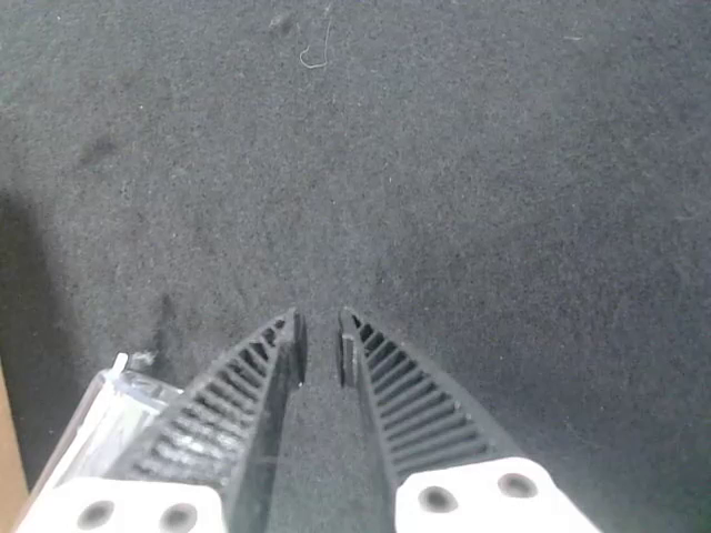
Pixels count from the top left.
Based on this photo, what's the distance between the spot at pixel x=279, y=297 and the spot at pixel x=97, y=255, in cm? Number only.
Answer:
7.6
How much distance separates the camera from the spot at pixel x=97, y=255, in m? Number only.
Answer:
0.195
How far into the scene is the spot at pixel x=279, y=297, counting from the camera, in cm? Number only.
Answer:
17.7
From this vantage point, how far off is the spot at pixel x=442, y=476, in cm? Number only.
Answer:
7.8
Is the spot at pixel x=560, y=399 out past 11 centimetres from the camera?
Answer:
Yes.
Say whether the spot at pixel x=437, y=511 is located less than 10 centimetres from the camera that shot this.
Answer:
Yes.
